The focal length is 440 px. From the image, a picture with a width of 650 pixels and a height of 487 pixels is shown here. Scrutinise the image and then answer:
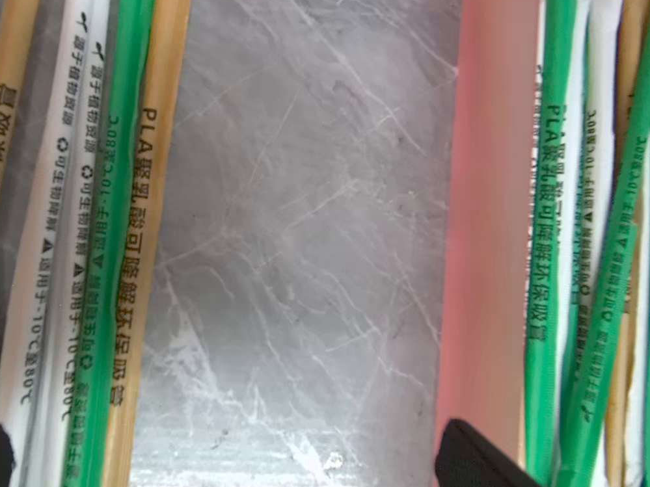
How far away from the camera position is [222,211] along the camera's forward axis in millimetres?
150

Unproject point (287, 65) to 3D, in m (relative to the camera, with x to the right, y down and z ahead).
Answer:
(-0.015, -0.062, 0.158)

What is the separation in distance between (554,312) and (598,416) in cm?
3.9

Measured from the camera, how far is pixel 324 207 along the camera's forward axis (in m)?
0.167

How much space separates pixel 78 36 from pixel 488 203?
0.492ft

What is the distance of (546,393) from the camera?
0.670 ft

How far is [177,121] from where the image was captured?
0.464ft

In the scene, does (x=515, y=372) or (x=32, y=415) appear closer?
(x=32, y=415)

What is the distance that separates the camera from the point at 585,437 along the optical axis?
0.203 meters

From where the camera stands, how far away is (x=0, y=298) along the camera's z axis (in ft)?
0.393

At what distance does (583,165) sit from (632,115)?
0.032m

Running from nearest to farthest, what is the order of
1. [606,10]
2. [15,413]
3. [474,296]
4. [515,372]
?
[15,413] < [515,372] < [474,296] < [606,10]

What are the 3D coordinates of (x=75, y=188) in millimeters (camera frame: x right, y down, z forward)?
(-78, -16, 124)

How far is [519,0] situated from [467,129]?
0.147ft

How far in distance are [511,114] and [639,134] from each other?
0.281 ft

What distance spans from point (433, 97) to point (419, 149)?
0.069ft

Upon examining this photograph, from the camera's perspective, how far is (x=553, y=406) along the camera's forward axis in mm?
205

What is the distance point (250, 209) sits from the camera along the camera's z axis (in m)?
0.154

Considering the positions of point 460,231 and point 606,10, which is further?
point 606,10

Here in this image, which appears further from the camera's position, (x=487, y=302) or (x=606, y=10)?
(x=606, y=10)

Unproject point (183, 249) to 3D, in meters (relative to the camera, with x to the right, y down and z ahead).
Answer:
(-0.049, 0.002, 0.144)

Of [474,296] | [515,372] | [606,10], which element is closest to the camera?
[515,372]

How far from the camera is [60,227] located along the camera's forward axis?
123mm
